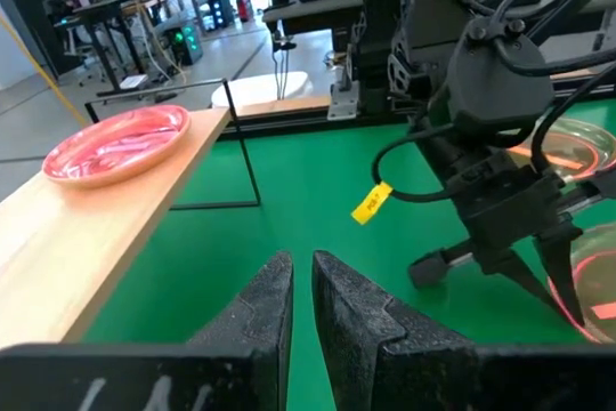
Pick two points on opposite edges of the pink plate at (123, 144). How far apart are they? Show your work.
True size ≈ 14.9 cm
Edges: (49, 177), (189, 118)
Size in pixels = sqrt((189 - 49)^2 + (177 - 118)^2) = 152 px
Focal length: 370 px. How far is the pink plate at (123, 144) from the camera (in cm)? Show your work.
Depth = focal length * true size / size in pixels = 370 * 14.9 / 152 = 36.3 cm
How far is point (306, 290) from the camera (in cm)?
39.2
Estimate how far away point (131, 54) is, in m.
3.791
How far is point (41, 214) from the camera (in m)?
0.329
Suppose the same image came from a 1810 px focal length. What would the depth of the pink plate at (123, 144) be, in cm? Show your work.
Depth = focal length * true size / size in pixels = 1810 * 14.9 / 152 = 177.4 cm
